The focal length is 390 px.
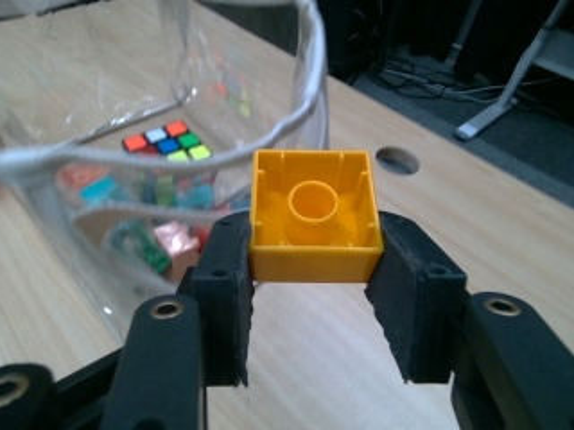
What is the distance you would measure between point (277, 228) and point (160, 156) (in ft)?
0.744

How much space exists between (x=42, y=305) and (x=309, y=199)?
25.8 centimetres

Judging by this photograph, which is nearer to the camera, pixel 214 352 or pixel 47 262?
pixel 214 352

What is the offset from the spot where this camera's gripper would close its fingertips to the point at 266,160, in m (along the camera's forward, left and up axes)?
(-0.005, 0.012, 0.024)

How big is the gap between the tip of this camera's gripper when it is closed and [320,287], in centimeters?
21.0

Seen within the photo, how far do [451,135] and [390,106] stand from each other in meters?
0.298

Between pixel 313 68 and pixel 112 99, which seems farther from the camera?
pixel 112 99

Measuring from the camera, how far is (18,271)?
11.37 inches

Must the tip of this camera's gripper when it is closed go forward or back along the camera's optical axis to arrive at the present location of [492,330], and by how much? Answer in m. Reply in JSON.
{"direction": "back", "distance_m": 0.051}

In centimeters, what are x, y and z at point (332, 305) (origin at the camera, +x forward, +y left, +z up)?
(30.5, -3.6, -7.1)

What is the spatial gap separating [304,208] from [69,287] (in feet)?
0.821

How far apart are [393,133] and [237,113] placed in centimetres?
19.0

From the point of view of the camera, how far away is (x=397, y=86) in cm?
191.9

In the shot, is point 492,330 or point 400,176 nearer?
point 492,330

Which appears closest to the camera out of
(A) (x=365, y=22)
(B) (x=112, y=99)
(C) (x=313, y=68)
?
(C) (x=313, y=68)

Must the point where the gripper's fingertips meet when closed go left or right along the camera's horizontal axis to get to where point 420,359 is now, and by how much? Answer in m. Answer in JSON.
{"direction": "right", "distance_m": 0.019}

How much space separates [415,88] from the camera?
6.341ft

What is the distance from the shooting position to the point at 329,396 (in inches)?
10.16

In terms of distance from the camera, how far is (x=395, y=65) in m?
2.065

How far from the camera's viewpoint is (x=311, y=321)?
294mm

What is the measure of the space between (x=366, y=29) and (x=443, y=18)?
50.3cm

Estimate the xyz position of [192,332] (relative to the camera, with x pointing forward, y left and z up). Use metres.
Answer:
(0.062, 0.015, -0.019)

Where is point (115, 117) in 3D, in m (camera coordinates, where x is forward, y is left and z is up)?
(0.427, 0.190, 0.108)

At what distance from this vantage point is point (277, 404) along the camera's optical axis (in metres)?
0.251

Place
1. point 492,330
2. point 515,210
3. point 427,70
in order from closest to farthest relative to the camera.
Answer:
point 492,330 → point 515,210 → point 427,70

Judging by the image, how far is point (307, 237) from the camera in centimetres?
9.9

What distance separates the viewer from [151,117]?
1.427 feet
